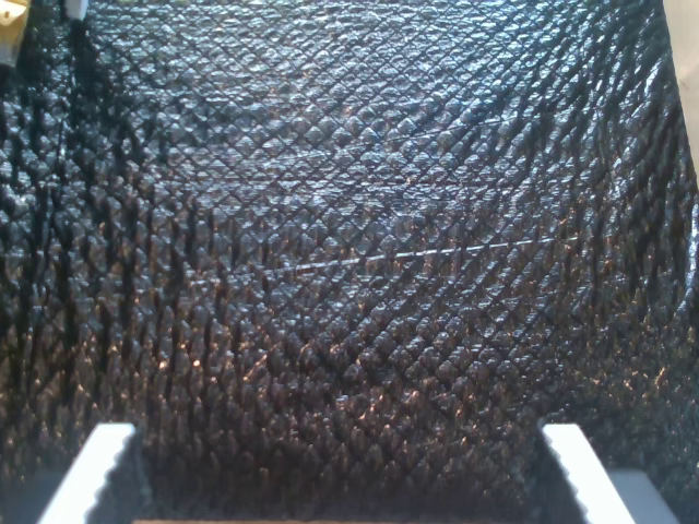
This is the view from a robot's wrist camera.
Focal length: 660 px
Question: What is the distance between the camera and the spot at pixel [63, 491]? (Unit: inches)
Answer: 4.2 in

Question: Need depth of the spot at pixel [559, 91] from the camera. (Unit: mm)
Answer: 333 mm

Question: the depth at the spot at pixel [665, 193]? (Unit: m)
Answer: 0.325 m

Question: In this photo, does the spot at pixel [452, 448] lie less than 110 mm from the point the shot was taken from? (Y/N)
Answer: N

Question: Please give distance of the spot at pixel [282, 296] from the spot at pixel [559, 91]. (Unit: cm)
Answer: 17.7 cm

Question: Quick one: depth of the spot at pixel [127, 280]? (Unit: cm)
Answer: 26.2 cm

